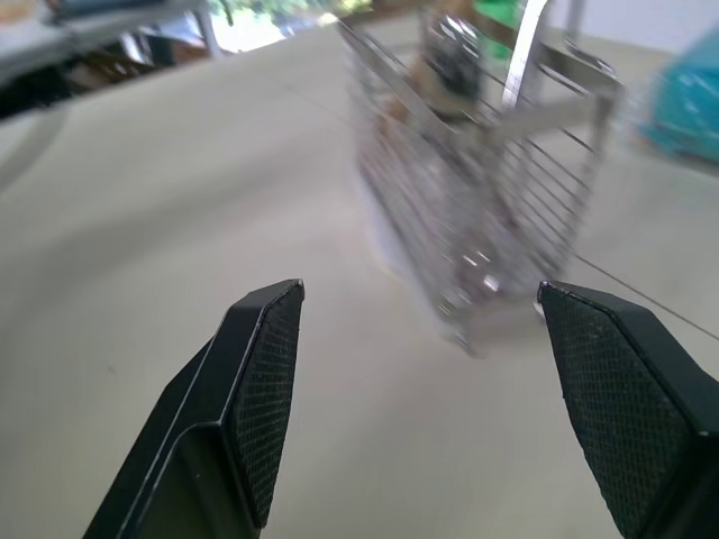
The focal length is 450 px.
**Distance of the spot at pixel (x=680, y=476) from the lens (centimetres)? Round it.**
6 cm

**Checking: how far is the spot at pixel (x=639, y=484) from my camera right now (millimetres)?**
65 mm

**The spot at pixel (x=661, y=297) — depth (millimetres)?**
271 mm

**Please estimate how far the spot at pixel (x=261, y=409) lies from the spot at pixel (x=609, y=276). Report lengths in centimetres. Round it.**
28 cm

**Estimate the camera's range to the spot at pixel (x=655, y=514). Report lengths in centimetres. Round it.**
6 cm

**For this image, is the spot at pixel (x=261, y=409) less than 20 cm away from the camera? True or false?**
True

